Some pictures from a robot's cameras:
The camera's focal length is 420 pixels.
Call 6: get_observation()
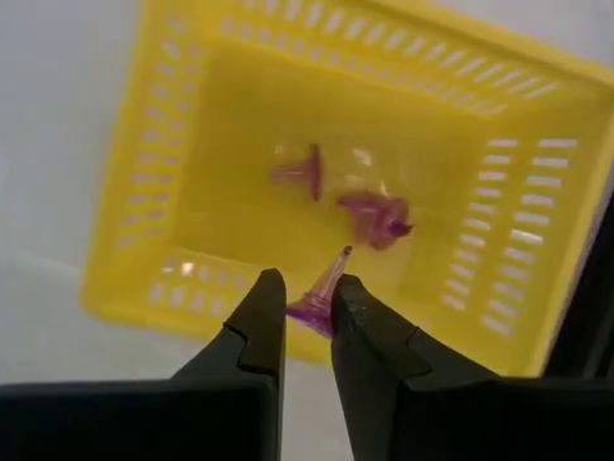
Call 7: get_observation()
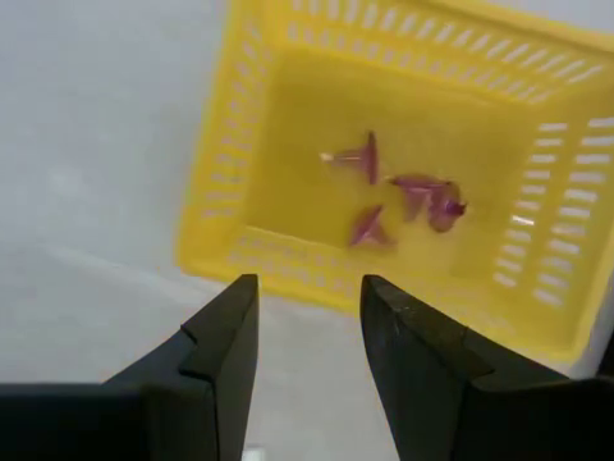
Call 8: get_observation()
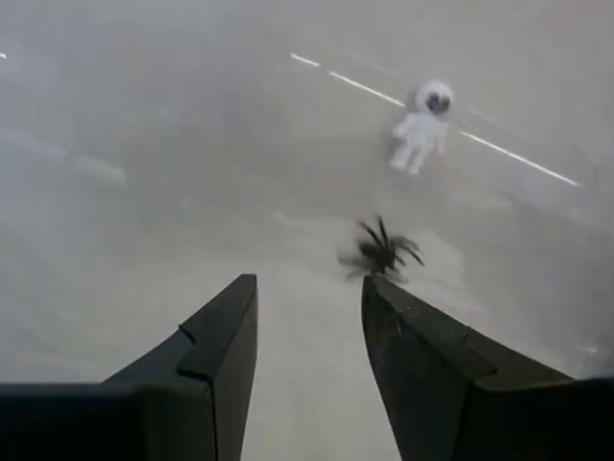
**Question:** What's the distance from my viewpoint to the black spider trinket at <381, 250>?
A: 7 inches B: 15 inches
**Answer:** A: 7 inches

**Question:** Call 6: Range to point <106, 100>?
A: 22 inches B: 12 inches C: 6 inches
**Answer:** C: 6 inches

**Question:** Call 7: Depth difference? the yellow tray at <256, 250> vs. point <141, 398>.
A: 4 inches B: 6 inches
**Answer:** B: 6 inches

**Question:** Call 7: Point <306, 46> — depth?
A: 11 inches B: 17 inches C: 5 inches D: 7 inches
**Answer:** D: 7 inches

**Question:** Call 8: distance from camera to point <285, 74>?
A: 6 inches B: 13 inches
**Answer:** A: 6 inches

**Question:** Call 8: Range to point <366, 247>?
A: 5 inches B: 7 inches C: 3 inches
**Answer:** B: 7 inches

